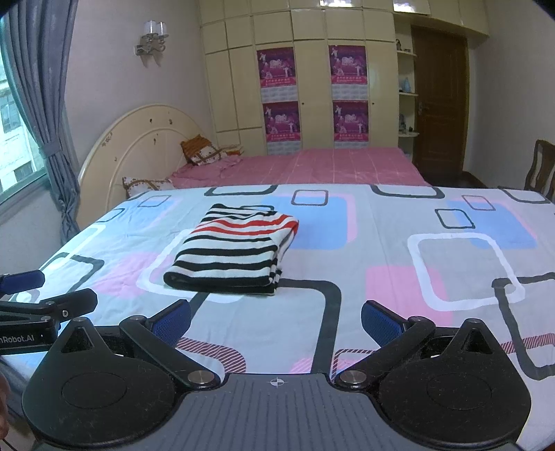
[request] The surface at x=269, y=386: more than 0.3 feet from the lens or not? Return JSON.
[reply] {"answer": false}
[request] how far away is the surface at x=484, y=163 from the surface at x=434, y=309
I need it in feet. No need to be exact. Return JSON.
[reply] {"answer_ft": 10}
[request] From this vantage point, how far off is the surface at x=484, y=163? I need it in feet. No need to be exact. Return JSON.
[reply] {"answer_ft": 8}
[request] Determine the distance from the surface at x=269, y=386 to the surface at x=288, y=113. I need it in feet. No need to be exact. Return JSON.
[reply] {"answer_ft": 9}
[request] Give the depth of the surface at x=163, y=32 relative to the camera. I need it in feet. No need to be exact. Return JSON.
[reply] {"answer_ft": 4}
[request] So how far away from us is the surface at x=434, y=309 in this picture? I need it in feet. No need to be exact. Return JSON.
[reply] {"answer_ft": 1}
